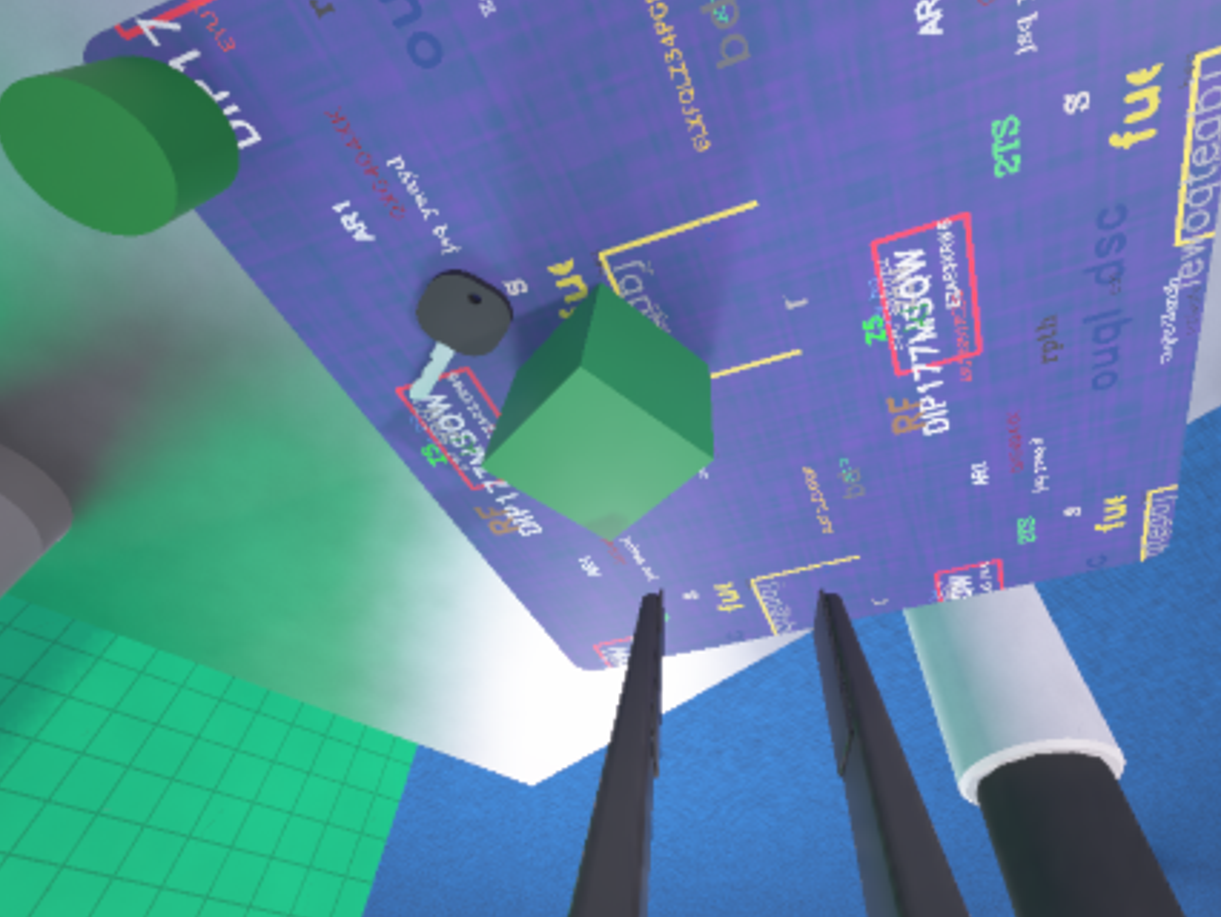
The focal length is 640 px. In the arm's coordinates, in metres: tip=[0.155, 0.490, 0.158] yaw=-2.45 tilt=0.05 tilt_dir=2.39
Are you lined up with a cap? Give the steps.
Cap: pixel (118, 141)
Where the gripper would land: (721, 369)
Error right in the image: about -0.140 m
Error up in the image: about 0.082 m
Image right, in the arm's axes = (cos(yaw), sin(yaw)) = (cos(-2.45), sin(-2.45)) = (-0.770, -0.638)
Image up, in the arm's axes = (-sin(yaw), cos(yaw)) = (0.638, -0.770)
Move = error right * image right + error up * image up = -0.140 * (-0.770, -0.638) + 0.082 * (0.638, -0.770) = (0.160, 0.026) m
New position = tip + move = (0.155, 0.490) + (0.160, 0.026) = (0.315, 0.516) m
Distance to move = sqrt(0.160^2 + 0.026^2) = 0.162 m
Lined up (within 0.02 m)? 0.162 >= 0.02, so no
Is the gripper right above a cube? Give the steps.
Cube: pixel (603, 416)
Where the gripper would land: (721, 369)
Error right in the image: about -0.033 m
Error up in the image: about 0.017 m (as if seen from straight overhead; perspective puts the point's pixel below the landing spot)
Image right, in the arm's axes = (cos(yaw), sin(yaw)) = (cos(-2.45), sin(-2.45)) = (-0.770, -0.638)
Image up, in the arm's axes = (-sin(yaw), cos(yaw)) = (0.638, -0.770)
Move = error right * image right + error up * image up = -0.033 * (-0.770, -0.638) + 0.017 * (0.638, -0.770) = (0.036, 0.008) m
New position = tip + move = (0.155, 0.490) + (0.036, 0.008) = (0.191, 0.498) m
Distance to move = sqrt(0.036^2 + 0.008^2) = 0.037 m
Lined up (within 0.02 m)? 0.037 >= 0.02, so no
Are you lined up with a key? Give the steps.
Key: pixel (460, 322)
Where the gripper would land: (721, 369)
Error right in the image: about -0.082 m
Error up in the image: about 0.021 m
Image right, in the arm's axes = (cos(yaw), sin(yaw)) = (cos(-2.45), sin(-2.45)) = (-0.770, -0.638)
Image up, in the arm's axes = (-sin(yaw), cos(yaw)) = (0.638, -0.770)
Move = error right * image right + error up * image up = -0.082 * (-0.770, -0.638) + 0.021 * (0.638, -0.770) = (0.077, 0.036) m
New position = tip + move = (0.155, 0.490) + (0.077, 0.036) = (0.232, 0.526) m
Distance to move = sqrt(0.077^2 + 0.036^2) = 0.085 m
Lined up (within 0.02 m)? 0.085 >= 0.02, so no
